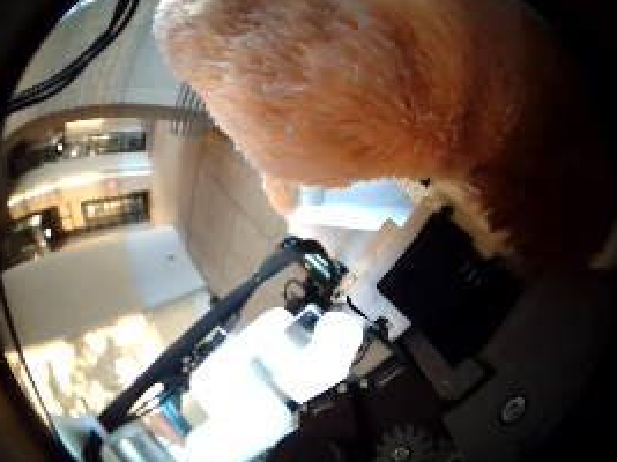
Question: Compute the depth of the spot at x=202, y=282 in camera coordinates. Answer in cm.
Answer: 285.7

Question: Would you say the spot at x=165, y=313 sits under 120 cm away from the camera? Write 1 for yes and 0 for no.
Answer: 0

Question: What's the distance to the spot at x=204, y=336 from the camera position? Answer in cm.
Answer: 17.7

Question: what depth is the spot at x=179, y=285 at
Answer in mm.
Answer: 2603

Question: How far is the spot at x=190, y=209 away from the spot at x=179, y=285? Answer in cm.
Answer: 138.4

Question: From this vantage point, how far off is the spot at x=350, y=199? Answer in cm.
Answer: 36.0

